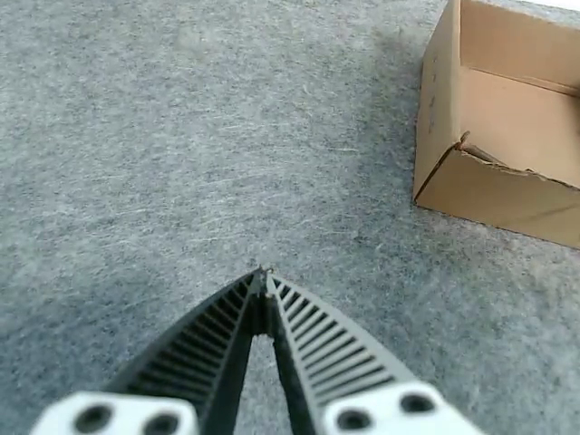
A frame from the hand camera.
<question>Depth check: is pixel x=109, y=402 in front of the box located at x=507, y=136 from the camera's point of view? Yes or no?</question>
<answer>yes</answer>
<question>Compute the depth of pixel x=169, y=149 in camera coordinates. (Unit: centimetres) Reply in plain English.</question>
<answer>From where the picture was taken, pixel x=169, y=149 is about 23.8 centimetres away.</answer>
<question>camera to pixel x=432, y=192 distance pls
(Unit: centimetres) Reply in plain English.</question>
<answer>The z-distance from the camera to pixel x=432, y=192 is 22.7 centimetres.</answer>
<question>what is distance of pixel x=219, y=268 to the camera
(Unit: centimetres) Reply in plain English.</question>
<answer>The depth of pixel x=219, y=268 is 20.1 centimetres.</answer>
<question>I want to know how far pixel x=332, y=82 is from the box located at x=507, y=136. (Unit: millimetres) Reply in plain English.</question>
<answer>Pixel x=332, y=82 and the box located at x=507, y=136 sit about 128 millimetres from each other.</answer>
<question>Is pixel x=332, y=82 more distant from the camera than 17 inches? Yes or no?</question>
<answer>no</answer>
